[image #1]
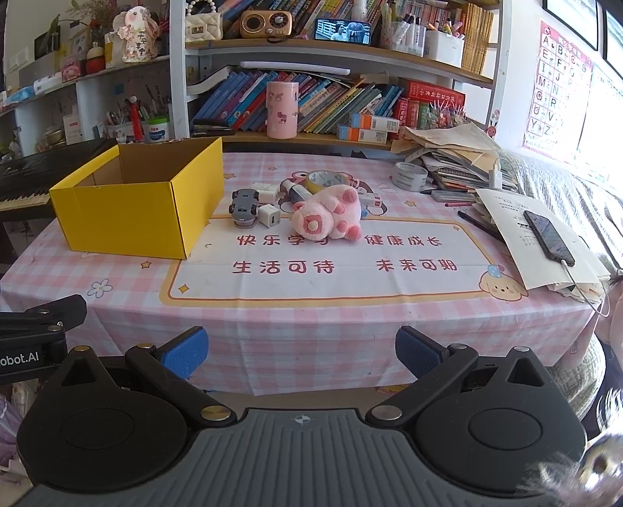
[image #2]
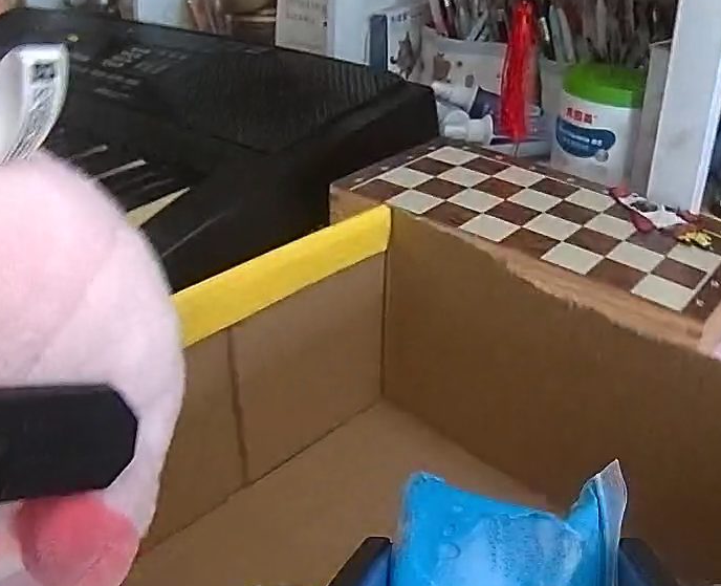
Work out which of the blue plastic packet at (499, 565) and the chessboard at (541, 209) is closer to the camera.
The blue plastic packet is closer to the camera.

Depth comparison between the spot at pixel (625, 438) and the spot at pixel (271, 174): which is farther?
The spot at pixel (271, 174) is farther.

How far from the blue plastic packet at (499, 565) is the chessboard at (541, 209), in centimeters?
Roughly 43.9 centimeters in a straight line.

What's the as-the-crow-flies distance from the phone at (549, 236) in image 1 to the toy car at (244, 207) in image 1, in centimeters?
Somewhere around 56.3 centimeters.

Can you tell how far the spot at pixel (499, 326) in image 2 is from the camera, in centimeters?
The depth is 34.0 centimeters.

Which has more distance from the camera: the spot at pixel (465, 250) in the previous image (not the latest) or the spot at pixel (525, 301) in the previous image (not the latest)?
The spot at pixel (465, 250) in the previous image (not the latest) sits farther back.

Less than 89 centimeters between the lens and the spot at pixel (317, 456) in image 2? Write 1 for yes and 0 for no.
1

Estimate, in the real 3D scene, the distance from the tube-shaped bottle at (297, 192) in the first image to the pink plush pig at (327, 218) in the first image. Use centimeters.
Roughly 12.1 centimeters in a straight line.

